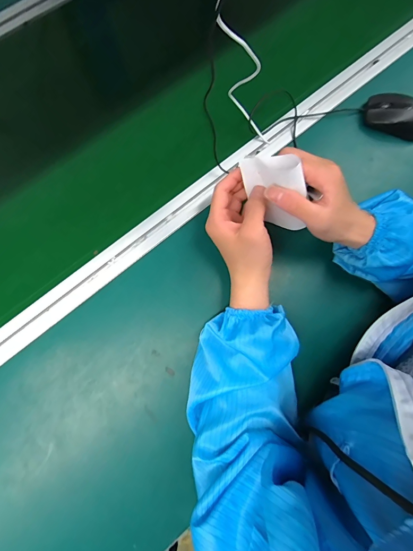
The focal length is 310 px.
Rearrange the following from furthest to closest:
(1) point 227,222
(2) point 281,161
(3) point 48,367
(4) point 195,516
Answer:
(3) point 48,367, (1) point 227,222, (2) point 281,161, (4) point 195,516

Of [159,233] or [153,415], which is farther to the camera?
[159,233]

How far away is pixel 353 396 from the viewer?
312 mm

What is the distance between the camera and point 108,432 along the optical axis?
15.98 inches

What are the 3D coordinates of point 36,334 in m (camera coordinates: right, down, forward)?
(-0.230, 0.078, 0.427)

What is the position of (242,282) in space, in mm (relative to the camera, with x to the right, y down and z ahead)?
(42, 7, 376)

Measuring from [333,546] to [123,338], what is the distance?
30.1cm

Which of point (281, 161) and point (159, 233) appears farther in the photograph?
point (159, 233)

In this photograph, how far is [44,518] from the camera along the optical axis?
388mm

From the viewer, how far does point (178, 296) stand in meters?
0.459

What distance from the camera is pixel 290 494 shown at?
0.816 ft

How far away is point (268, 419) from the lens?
356 mm

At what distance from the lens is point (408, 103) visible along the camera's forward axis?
46.7 centimetres

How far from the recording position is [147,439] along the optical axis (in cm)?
40.7

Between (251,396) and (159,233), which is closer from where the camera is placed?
(251,396)

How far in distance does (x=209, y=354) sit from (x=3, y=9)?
2.275 ft

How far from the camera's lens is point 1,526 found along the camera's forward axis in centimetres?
38.4

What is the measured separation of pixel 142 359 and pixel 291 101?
0.437 meters

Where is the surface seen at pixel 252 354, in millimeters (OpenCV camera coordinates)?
(49, 85, 354)

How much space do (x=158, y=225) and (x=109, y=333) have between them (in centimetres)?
16.7

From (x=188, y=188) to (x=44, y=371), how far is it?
319mm

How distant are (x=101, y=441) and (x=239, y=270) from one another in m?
0.271

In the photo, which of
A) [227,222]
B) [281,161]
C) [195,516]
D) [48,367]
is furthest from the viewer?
[48,367]
